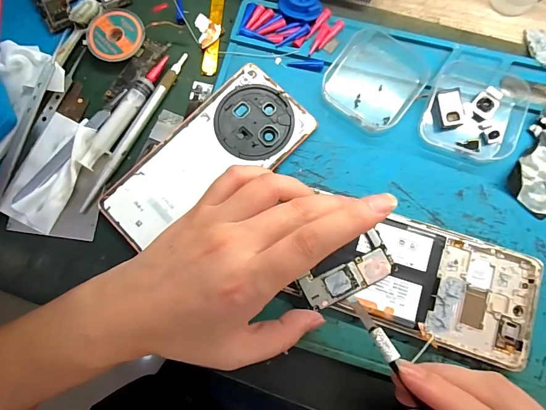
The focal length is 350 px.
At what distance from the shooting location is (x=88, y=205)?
0.245m

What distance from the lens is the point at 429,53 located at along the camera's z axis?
275 millimetres

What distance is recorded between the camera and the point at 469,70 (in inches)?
10.67

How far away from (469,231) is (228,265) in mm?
176

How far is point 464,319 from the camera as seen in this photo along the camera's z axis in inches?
9.49

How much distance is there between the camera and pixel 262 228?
193mm

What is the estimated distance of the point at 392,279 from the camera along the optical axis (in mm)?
238

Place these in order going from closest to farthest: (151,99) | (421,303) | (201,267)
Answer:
(201,267) < (421,303) < (151,99)

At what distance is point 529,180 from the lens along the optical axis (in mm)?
261

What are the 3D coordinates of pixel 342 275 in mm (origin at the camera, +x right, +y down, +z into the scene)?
(45, 46, 235)

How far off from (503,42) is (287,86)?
17.3 centimetres

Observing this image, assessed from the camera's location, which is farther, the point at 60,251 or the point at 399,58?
the point at 399,58

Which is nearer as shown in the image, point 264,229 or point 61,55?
point 264,229

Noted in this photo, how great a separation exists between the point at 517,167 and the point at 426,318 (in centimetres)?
12.7

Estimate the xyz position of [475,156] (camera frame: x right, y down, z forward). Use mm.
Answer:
(145, -35, 264)

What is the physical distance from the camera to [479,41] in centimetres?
28.8

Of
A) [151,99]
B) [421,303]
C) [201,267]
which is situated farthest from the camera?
[151,99]

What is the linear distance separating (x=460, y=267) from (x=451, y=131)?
97 mm

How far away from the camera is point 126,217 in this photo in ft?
0.798

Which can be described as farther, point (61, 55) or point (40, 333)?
point (61, 55)

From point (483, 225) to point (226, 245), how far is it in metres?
0.184

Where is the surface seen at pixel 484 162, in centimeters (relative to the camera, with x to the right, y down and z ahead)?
(15.0, -3.1, 26.3)

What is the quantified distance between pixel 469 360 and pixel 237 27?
28.9 centimetres
